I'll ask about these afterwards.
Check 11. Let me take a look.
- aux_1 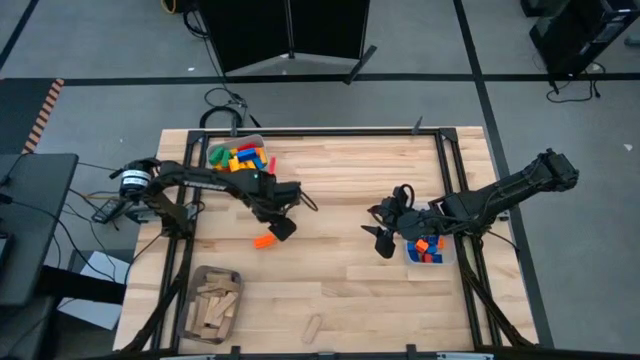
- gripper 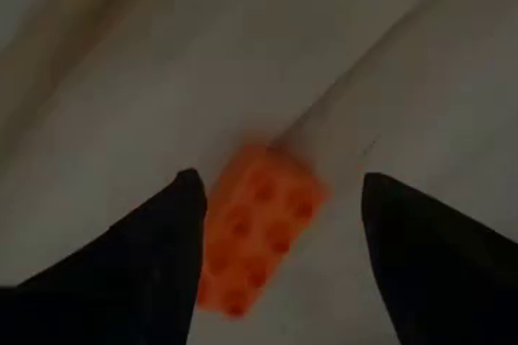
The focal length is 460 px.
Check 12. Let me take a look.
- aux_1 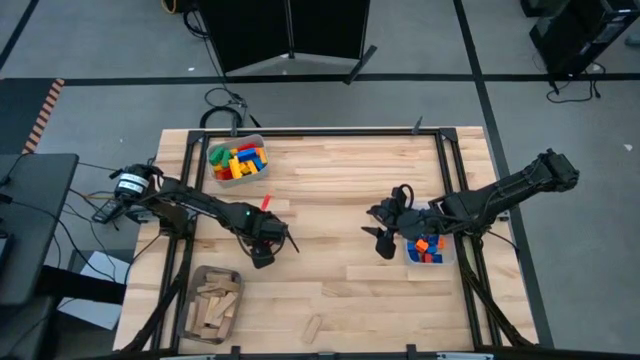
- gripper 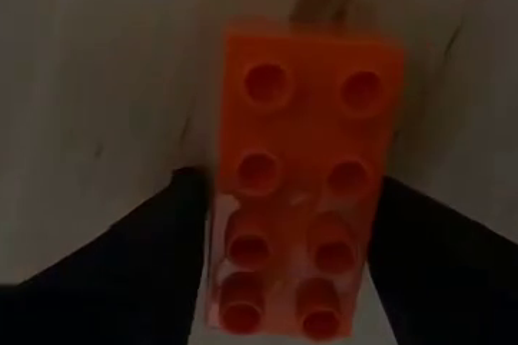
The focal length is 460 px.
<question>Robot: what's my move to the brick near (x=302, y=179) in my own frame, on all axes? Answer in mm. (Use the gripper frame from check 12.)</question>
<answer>0 mm right, 15 mm up, 20 mm back.</answer>
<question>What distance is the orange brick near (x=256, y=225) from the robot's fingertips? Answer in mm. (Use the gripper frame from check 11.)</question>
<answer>58 mm.</answer>
